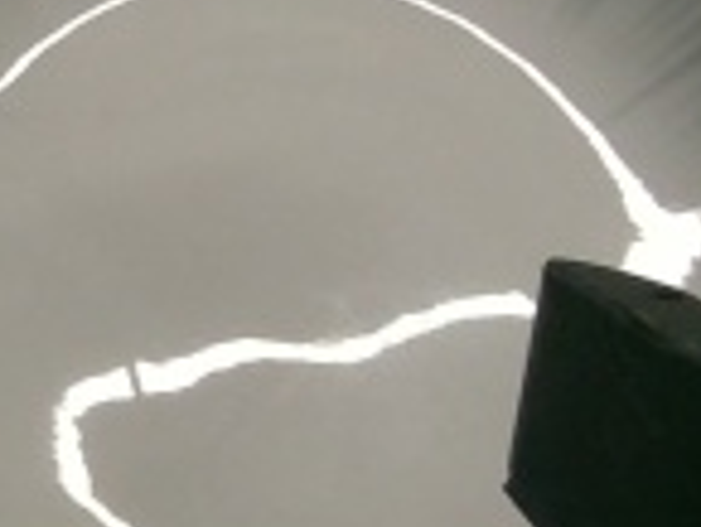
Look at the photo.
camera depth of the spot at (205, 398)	163 mm
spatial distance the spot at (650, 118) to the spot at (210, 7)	84 mm
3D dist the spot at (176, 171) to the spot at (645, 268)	88 mm
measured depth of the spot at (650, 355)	97 mm
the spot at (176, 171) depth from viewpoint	177 mm
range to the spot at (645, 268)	208 mm
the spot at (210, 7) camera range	191 mm
